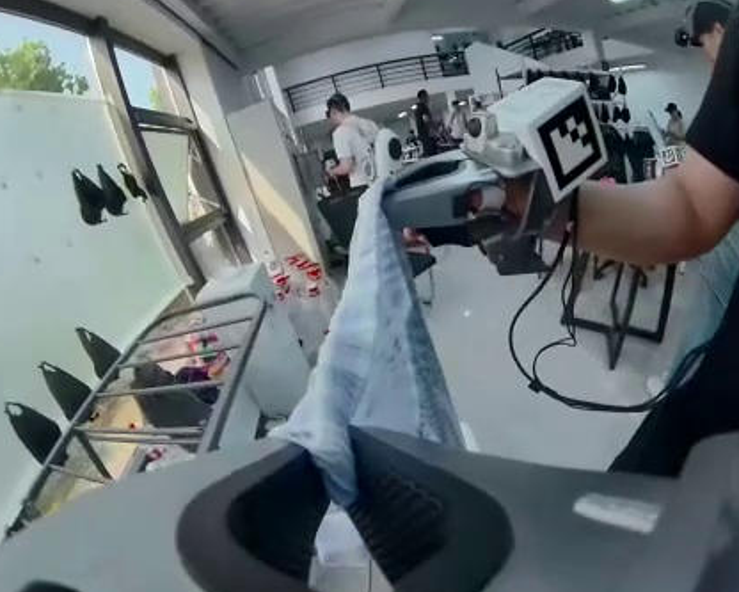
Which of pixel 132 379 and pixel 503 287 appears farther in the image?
pixel 503 287

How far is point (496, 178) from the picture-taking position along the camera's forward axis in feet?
0.607

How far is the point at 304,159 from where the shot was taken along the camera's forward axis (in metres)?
2.460

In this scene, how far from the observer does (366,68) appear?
5549 mm

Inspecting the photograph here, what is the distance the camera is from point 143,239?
112.0 cm

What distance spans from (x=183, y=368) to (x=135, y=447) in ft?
1.524

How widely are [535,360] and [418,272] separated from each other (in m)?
0.868

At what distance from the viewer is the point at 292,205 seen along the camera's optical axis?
2.198 metres

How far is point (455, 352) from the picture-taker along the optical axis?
1616mm

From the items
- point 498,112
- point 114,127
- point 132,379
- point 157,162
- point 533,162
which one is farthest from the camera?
point 157,162

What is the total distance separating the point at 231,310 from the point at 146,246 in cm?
70.8

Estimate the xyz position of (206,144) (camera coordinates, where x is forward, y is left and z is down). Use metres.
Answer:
(1.840, 1.343, -1.315)

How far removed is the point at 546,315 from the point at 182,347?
2.272 m

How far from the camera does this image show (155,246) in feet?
3.984

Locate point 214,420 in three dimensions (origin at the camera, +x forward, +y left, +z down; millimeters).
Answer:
(347, 235, 196)

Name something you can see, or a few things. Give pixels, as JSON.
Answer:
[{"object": "cloth", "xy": [379, 329]}]

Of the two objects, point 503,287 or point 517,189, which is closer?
point 517,189

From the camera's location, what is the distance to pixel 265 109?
179.7 centimetres
